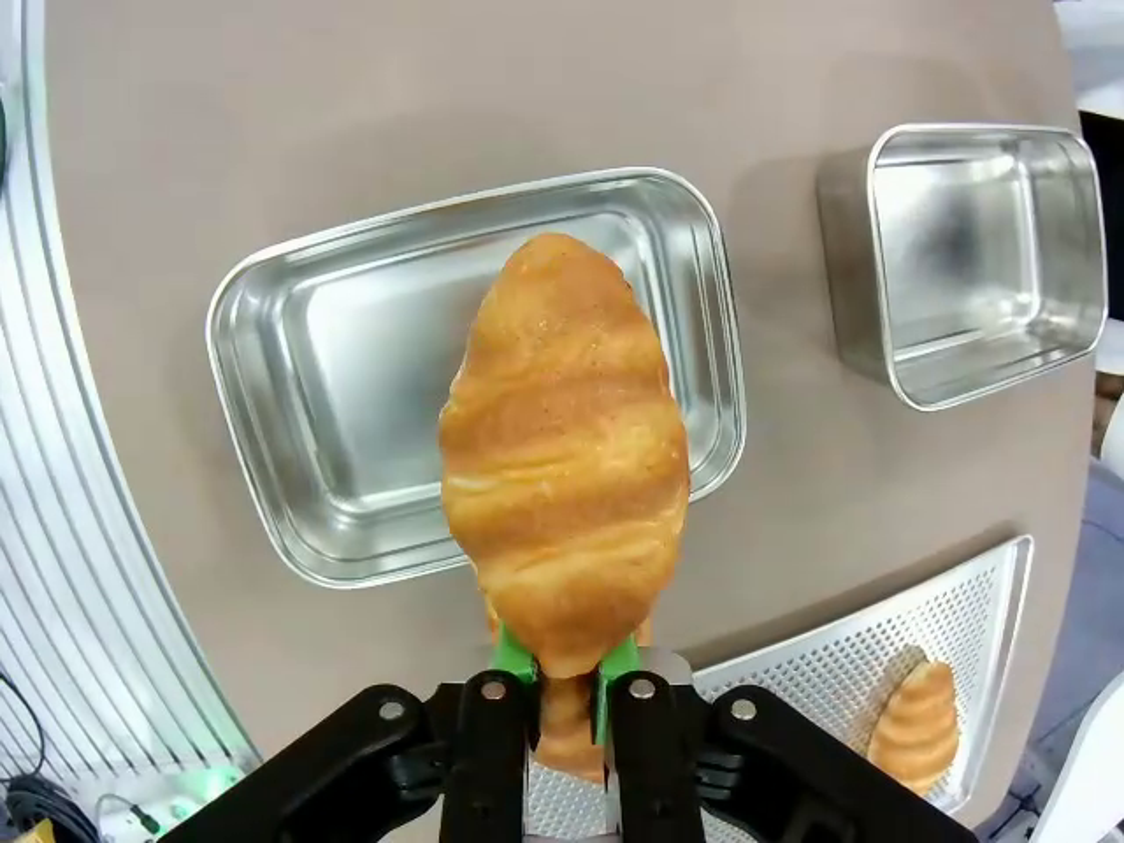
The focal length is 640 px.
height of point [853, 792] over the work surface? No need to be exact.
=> 22 centimeters
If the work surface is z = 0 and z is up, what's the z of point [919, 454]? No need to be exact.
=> 0 centimeters
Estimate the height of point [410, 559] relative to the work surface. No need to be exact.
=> 5 centimeters
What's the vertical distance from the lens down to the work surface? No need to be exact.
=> 27 centimeters
